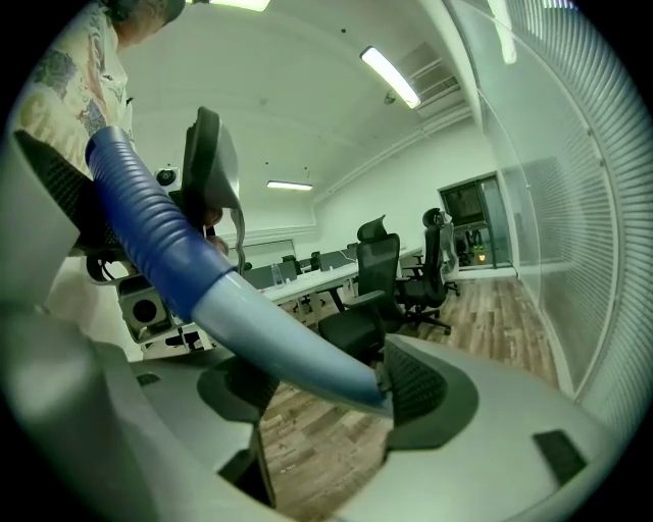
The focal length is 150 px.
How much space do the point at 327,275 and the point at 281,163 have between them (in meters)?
3.337

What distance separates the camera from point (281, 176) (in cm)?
393.9

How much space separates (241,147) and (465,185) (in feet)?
14.888

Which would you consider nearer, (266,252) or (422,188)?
(422,188)

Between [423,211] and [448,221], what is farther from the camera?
[423,211]

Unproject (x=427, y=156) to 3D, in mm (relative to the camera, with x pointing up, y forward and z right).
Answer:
(2167, 2442, 1966)

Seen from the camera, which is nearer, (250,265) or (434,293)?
(434,293)

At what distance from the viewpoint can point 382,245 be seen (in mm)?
1104

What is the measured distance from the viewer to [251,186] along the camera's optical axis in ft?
12.677

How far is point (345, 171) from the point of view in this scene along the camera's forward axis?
3.862m

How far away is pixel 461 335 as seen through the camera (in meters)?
1.127

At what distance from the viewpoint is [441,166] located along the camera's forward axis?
7.657 ft

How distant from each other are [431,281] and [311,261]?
3853mm

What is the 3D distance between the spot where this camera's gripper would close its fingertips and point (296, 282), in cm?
156.8

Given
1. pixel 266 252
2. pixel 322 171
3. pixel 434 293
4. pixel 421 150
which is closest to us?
pixel 434 293

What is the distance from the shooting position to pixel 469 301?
1.639m

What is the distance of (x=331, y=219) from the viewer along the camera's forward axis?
489.6 cm

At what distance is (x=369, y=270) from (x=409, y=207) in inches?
104.54

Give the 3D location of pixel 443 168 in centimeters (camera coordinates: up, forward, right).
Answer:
(184.5, 231.7, 221.0)

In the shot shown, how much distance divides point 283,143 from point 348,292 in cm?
375.5

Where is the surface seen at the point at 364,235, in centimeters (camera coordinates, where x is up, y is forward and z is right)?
(24.1, 129.1, 29.8)

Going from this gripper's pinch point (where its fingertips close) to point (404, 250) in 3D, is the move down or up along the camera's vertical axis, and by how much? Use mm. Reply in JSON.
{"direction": "up", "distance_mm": 317}

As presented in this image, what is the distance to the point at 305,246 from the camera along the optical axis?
5456 mm

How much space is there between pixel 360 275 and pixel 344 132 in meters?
3.215

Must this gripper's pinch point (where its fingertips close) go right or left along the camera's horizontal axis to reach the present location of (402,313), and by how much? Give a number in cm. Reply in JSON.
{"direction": "right", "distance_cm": 50.9}

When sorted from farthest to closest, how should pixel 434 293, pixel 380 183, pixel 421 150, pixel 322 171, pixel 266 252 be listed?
pixel 266 252 > pixel 322 171 > pixel 380 183 > pixel 421 150 > pixel 434 293

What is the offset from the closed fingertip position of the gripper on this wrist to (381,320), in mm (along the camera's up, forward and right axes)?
(-288, 744, 307)
